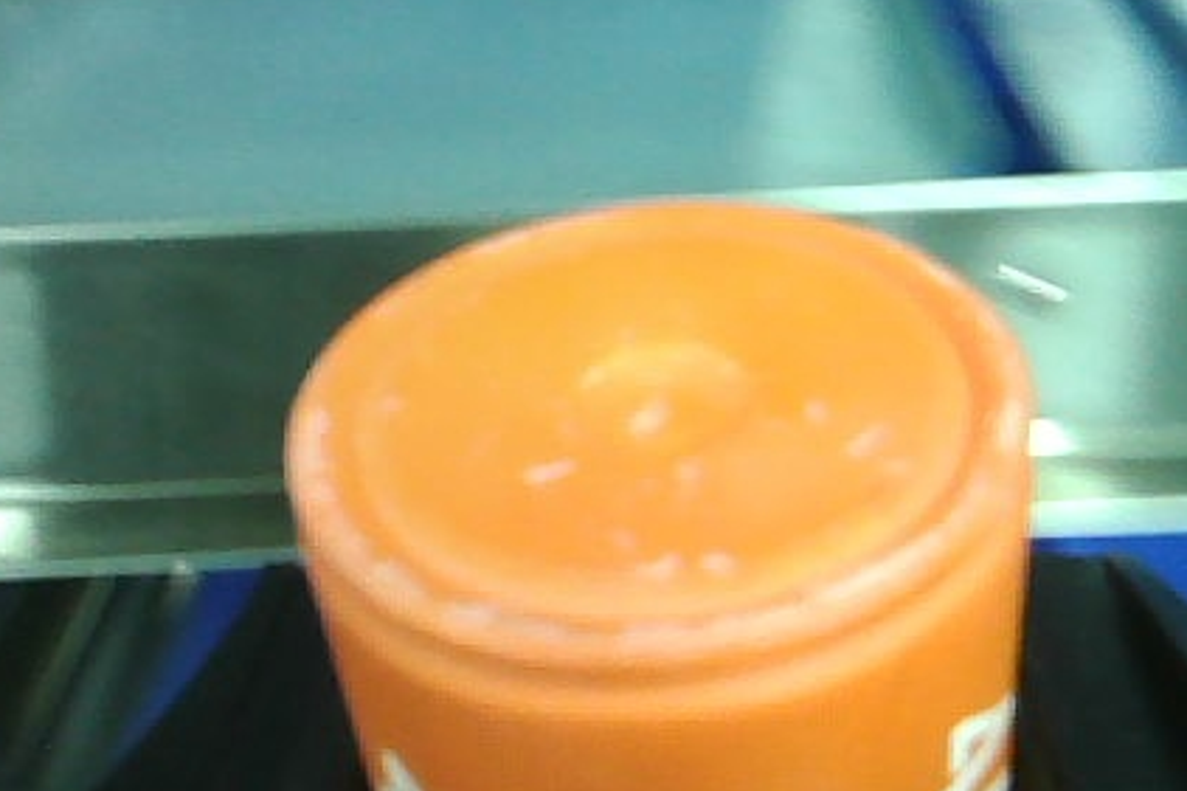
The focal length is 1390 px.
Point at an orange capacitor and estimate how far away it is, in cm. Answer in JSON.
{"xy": [659, 578], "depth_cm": 7.3}
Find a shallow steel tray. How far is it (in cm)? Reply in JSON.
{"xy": [403, 68], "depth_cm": 43.6}
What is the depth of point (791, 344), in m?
0.089
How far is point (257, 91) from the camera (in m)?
0.429
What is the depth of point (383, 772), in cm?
8.2
